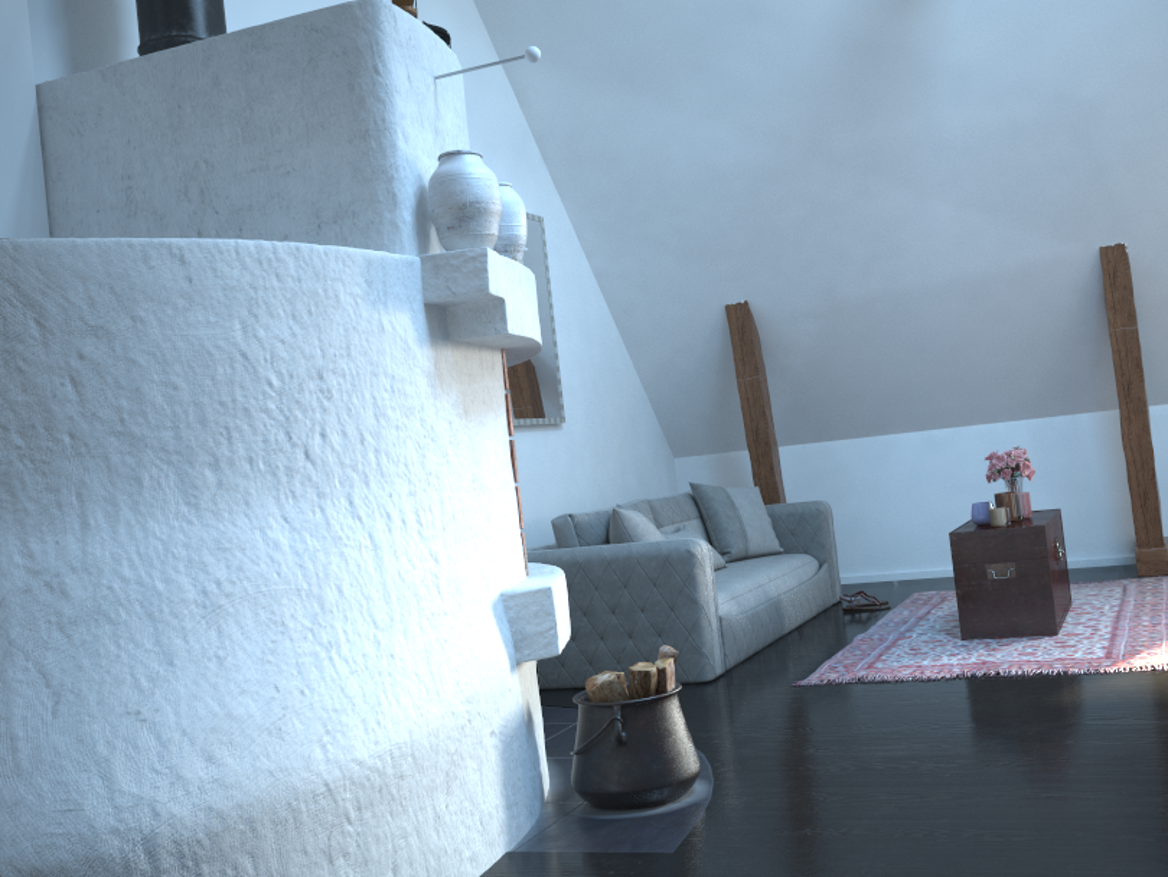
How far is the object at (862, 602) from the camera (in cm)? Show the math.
Edge pixels: (841, 606), (888, 602)
Actual span ≈ 25.9 cm
Span in the image = √((888 - 841)² + (606 - 602)²) = 47 px
Focal length ≈ 1280 px
Distance = focal length · actual span / span in the image = 1280 · 25.9 / 47 = 705.4 cm
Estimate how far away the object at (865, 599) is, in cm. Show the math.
Edge pixels: (842, 603), (887, 602)
Actual span ≈ 26.2 cm
Span in the image = √((887 - 842)² + (603 - 602)²) = 45 px
Distance = focal length · actual span / span in the image = 1280 · 26.2 / 45 = 745.2 cm
